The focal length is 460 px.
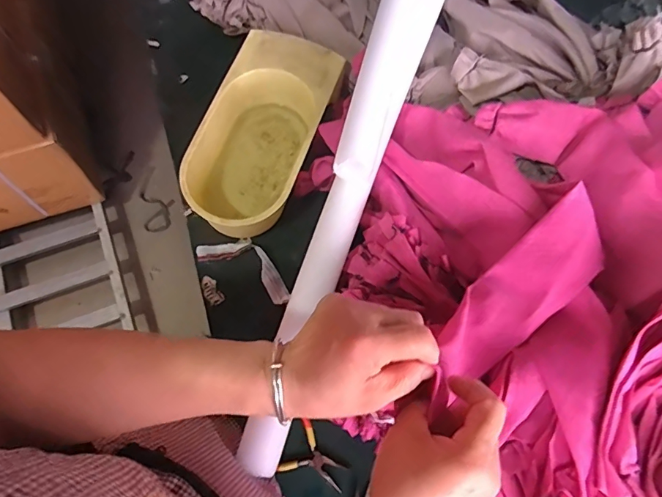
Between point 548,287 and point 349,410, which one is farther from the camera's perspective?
point 548,287

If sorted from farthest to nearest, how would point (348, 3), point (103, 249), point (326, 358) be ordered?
point (103, 249) > point (348, 3) > point (326, 358)

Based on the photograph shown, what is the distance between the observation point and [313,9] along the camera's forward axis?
2.211 feet

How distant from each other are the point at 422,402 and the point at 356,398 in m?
0.061

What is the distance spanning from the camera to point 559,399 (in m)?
0.420

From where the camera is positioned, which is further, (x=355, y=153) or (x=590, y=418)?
(x=355, y=153)

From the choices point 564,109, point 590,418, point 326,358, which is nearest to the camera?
point 326,358

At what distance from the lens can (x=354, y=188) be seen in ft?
1.726

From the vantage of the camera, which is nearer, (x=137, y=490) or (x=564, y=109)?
(x=137, y=490)

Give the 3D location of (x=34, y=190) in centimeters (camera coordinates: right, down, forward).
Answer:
(-71.0, -13.8, 107.4)

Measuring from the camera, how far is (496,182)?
541 mm

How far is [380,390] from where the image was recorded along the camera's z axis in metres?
0.326

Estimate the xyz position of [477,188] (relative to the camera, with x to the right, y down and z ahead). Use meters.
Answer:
(0.168, -0.069, 0.545)

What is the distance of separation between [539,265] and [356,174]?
0.689 ft

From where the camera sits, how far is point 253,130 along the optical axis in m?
0.694

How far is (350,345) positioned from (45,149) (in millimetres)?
974

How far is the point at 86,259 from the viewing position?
1188mm

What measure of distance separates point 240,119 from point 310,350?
0.469 meters

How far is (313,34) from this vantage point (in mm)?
666

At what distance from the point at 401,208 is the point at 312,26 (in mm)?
303

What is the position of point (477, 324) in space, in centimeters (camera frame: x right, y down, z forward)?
(14.5, 7.6, 47.2)

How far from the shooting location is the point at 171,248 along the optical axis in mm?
1363

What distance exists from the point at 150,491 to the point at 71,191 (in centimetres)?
107.1
